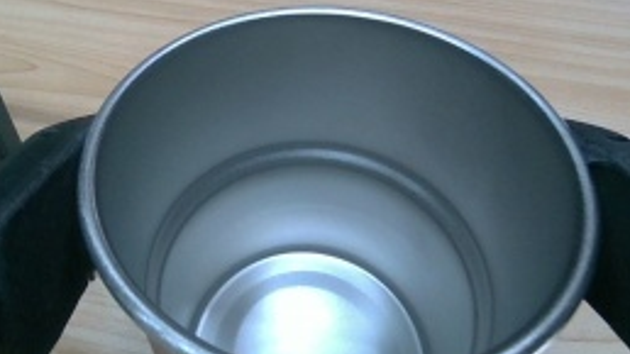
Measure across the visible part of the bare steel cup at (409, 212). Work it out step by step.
Physical size ≈ 6.8 cm
Endpoints: (81, 212), (594, 212)
Size in pixels = 594 - 81 = 513 px
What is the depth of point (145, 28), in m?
0.255
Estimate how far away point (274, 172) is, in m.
0.121
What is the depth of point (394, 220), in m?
0.120
